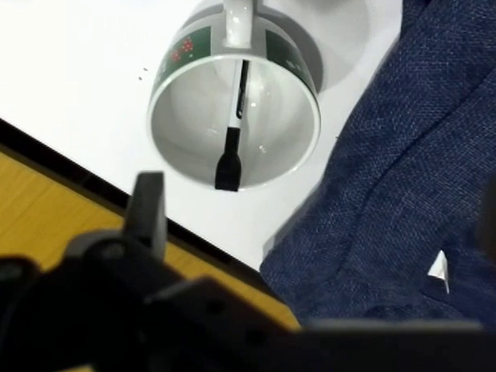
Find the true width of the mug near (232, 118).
122 mm

